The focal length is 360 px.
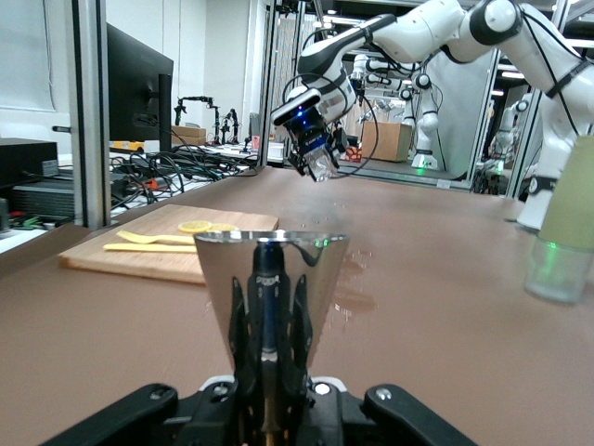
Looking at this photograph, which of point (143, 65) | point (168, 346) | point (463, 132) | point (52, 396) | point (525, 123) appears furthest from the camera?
point (463, 132)

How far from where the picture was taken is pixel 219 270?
9.8cm

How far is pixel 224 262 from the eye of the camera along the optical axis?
97 mm

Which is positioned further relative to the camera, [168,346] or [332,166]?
[332,166]

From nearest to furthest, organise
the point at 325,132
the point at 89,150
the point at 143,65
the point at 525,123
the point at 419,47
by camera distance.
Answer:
the point at 89,150, the point at 325,132, the point at 419,47, the point at 143,65, the point at 525,123

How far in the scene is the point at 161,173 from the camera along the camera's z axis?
3.503 ft

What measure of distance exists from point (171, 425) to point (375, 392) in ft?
0.201

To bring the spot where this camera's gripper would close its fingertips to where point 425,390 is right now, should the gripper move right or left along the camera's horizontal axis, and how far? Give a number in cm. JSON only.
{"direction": "right", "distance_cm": 11.6}

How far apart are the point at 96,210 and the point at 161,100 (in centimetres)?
77.9

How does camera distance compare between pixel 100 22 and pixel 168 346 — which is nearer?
pixel 168 346

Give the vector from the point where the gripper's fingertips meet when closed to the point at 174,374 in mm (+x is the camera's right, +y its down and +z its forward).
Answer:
(-91, 57, 124)

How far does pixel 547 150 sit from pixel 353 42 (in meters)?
0.636

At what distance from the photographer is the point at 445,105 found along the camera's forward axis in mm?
2817

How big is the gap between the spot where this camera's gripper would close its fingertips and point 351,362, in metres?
0.184

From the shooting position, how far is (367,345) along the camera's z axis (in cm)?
36.0

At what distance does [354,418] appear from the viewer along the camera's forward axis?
0.104 metres

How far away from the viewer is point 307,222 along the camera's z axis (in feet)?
2.616

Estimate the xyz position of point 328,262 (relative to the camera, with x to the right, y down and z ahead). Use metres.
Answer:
(0.008, 0.010, 0.101)

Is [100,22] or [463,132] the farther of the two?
[463,132]

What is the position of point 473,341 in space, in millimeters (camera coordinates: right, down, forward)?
(189, 125, 389)

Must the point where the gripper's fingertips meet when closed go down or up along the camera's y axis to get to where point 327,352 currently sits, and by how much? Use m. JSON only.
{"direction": "down", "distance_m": 0.057}

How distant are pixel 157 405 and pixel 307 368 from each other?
47 millimetres

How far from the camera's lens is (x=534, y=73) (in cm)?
82.0

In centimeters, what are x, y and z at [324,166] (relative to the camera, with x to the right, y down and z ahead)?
(4.5, -11.3, 67.7)

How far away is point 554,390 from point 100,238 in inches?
22.46

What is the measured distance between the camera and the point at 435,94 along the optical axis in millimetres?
2760

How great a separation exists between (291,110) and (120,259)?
381mm
